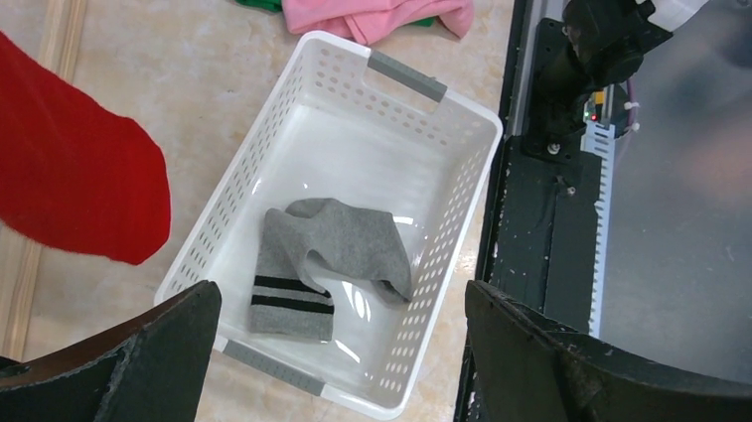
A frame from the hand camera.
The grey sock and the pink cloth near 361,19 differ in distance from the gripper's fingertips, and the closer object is the grey sock.
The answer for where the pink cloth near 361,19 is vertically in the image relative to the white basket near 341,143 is up.
